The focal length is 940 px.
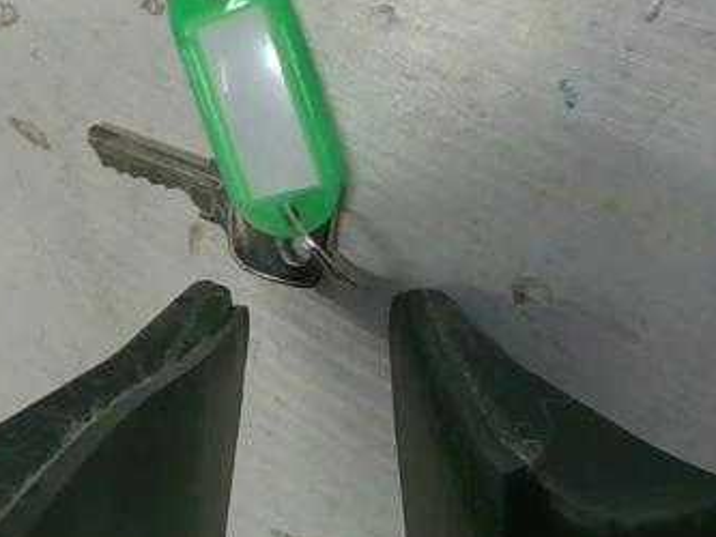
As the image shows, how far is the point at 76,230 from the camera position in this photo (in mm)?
185

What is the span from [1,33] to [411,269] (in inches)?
3.62

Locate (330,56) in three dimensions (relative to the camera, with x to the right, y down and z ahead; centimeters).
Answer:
(-0.4, -3.3, 14.2)

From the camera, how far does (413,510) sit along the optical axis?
12.2 centimetres

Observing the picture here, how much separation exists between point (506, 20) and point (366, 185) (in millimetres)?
36

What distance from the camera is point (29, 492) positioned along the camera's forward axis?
6.6cm

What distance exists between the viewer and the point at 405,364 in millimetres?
132

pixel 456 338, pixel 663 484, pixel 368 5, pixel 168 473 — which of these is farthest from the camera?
pixel 368 5

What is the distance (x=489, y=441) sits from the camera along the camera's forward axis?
0.083m

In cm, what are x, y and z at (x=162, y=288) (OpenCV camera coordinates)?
(-3.8, 0.4, 18.0)

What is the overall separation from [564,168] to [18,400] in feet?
0.479

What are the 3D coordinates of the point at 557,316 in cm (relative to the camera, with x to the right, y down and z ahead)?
(3.0, 0.7, 14.1)

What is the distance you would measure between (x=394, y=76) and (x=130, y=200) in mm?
63

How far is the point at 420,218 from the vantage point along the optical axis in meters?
0.146

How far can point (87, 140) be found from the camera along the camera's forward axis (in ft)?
0.568

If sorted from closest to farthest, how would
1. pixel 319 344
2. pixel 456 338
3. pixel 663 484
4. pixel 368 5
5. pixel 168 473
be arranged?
1. pixel 663 484
2. pixel 168 473
3. pixel 456 338
4. pixel 368 5
5. pixel 319 344

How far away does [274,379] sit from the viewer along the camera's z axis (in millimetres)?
175

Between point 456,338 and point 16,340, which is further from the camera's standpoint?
point 16,340

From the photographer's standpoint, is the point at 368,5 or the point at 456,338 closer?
the point at 456,338

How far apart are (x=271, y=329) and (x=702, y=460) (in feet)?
0.244

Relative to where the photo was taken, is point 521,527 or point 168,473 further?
point 168,473

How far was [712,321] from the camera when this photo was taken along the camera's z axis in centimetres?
13.0

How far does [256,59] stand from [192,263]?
46mm
